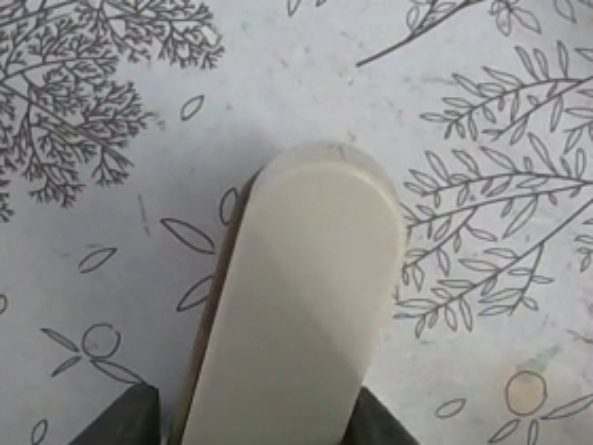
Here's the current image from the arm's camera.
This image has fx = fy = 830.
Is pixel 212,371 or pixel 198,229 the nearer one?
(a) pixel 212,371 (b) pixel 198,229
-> (a) pixel 212,371
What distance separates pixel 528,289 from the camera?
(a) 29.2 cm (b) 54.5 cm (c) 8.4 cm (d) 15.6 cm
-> (d) 15.6 cm
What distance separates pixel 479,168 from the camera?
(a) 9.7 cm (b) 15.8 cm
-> (b) 15.8 cm
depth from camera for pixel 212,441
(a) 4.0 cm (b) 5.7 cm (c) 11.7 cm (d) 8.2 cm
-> (c) 11.7 cm
